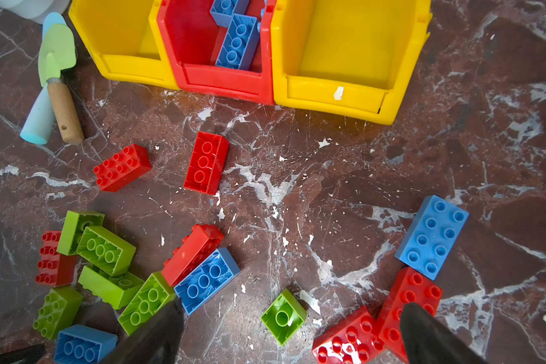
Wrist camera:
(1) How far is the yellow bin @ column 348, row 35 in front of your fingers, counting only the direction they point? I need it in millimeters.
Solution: The yellow bin @ column 348, row 35 is 238 millimeters ahead.
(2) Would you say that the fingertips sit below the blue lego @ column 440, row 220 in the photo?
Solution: Yes.
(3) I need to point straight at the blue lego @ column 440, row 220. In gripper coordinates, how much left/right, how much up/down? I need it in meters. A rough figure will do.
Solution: It's 0.14 meters right and 0.03 meters down.
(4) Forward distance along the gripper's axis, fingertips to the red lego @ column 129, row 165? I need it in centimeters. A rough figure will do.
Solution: 19 centimeters in the pointing direction.
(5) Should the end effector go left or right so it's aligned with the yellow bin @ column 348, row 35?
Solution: It's right for the yellow bin @ column 348, row 35.
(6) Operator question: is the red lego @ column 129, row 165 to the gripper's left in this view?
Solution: Yes
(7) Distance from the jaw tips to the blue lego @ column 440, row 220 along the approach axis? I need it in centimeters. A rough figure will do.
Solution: Looks like 10 centimeters.
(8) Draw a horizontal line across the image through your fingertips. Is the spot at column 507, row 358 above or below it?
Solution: The spot at column 507, row 358 appears below the fingertips in the image.
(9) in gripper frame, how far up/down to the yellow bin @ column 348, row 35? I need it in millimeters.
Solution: Go 117 millimeters up.
